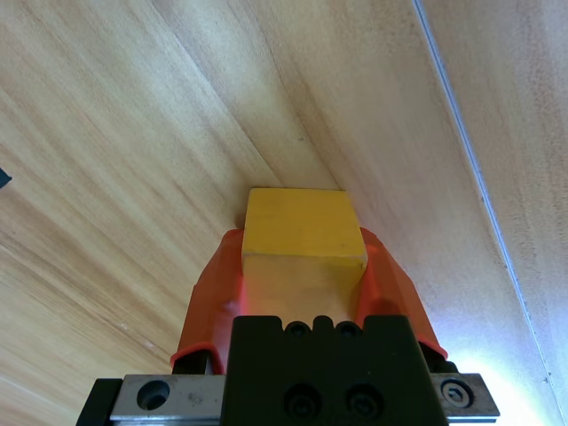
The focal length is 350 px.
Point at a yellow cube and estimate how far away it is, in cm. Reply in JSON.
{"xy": [304, 255], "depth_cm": 10.8}
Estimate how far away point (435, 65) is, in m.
0.111
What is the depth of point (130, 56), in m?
0.109
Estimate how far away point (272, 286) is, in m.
0.116
